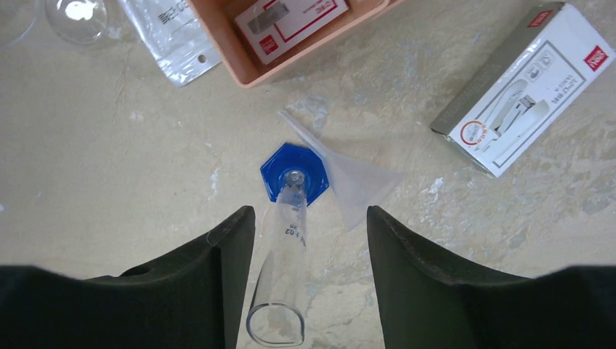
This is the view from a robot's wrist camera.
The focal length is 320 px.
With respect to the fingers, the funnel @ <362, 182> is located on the right.
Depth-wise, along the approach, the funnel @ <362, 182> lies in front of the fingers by 8.4 cm.
